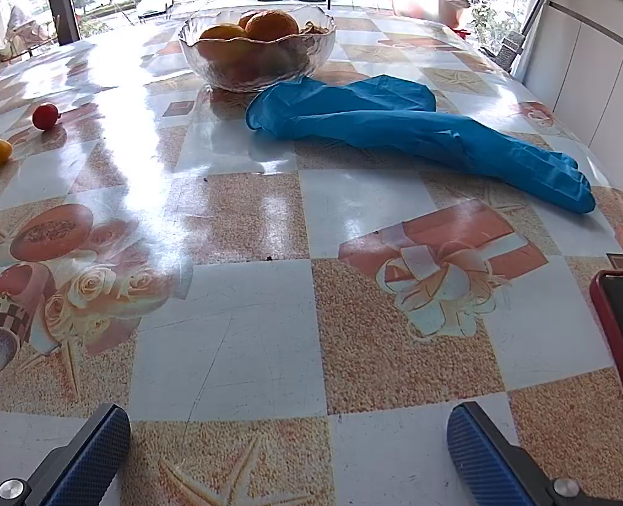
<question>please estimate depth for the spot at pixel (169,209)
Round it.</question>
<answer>It's 0.17 meters away.</answer>
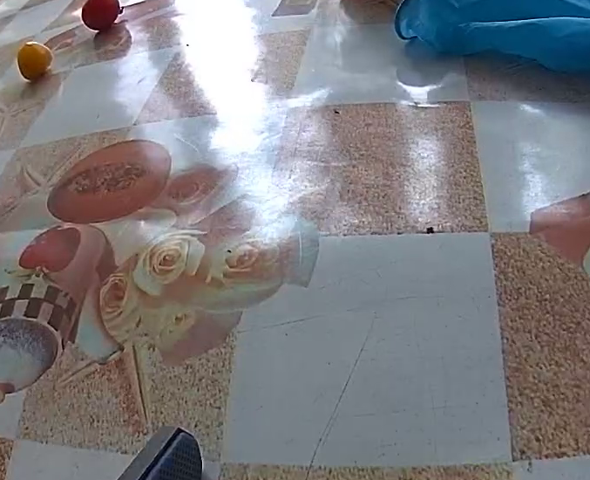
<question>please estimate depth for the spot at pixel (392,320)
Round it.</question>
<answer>It's 0.13 meters away.</answer>
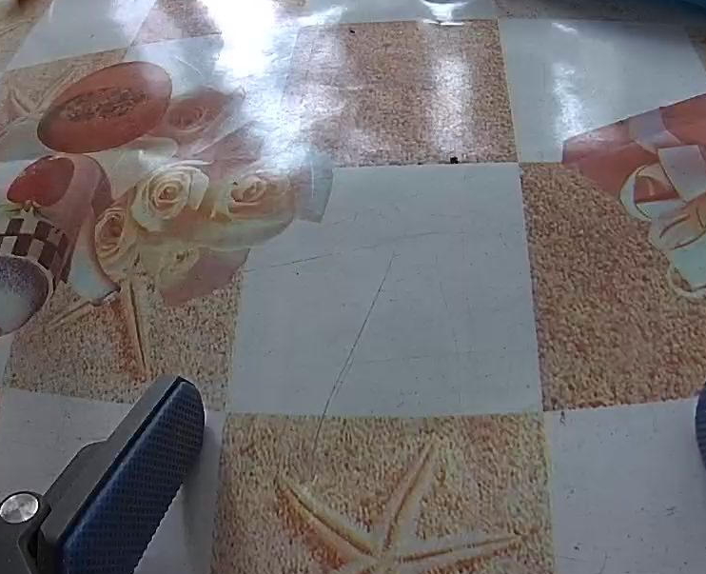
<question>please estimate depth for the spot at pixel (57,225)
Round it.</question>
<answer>It's 0.15 meters away.</answer>
